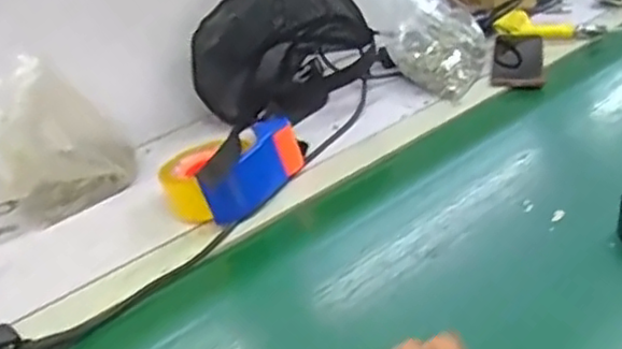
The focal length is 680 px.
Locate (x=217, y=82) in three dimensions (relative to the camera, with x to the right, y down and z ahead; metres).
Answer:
(-0.115, -0.121, 0.964)

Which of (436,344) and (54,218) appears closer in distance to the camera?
(436,344)

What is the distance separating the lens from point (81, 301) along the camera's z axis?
2.396 ft

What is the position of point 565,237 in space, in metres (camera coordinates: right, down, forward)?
(0.292, 0.072, 0.744)

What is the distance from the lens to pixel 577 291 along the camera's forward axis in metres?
0.759

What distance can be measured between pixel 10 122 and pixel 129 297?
23.4cm

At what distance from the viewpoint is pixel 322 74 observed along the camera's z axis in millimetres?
1056

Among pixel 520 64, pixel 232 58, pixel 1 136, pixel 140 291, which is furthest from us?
pixel 520 64

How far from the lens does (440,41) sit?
998 millimetres

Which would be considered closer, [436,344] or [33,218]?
[436,344]

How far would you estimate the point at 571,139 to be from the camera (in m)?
0.963

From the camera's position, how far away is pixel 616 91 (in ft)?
3.083

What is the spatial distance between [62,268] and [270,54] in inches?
16.61

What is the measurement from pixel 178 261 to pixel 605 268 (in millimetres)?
470

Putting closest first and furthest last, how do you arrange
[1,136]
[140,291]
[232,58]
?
[140,291], [1,136], [232,58]

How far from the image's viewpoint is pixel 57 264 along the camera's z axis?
790 millimetres

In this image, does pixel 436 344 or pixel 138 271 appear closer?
pixel 436 344

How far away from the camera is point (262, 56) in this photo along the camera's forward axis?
1.014 m

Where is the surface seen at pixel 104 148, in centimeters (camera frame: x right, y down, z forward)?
(-23.3, -2.8, 87.7)

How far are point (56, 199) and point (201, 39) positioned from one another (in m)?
0.261

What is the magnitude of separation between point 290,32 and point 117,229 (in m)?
0.379

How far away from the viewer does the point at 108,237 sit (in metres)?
0.815

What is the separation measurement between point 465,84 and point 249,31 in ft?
1.015
